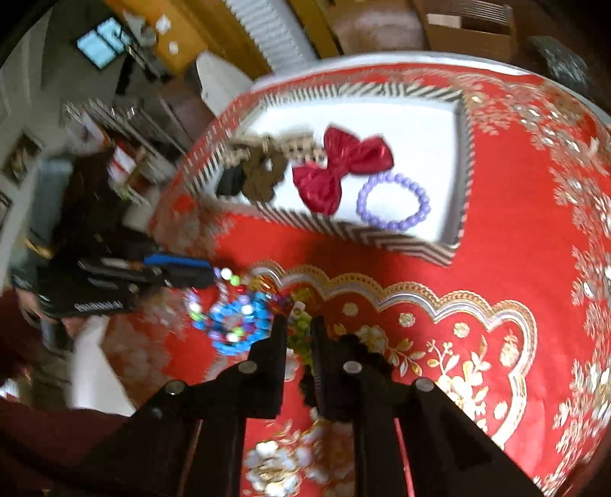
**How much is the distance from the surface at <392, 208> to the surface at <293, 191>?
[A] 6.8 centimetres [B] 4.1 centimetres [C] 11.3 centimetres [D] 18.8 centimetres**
[C] 11.3 centimetres

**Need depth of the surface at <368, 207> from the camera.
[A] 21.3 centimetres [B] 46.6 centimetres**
[A] 21.3 centimetres

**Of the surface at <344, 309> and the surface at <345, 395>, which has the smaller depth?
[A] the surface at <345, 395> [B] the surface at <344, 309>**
[A] the surface at <345, 395>

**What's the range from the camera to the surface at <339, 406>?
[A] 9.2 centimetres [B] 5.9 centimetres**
[B] 5.9 centimetres

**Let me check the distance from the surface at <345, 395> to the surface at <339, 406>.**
0.5 centimetres

